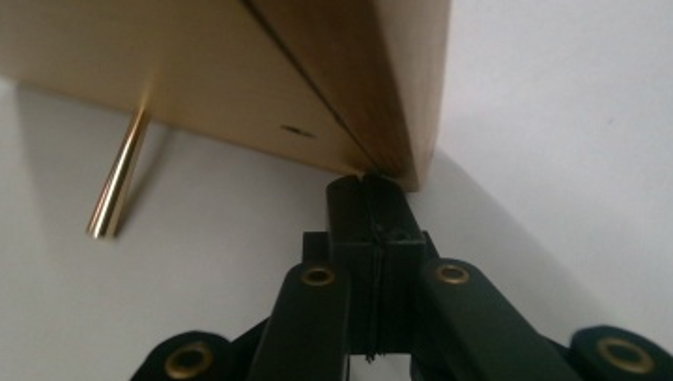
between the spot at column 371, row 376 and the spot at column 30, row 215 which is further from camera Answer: The spot at column 30, row 215.
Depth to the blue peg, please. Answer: Not in the image.
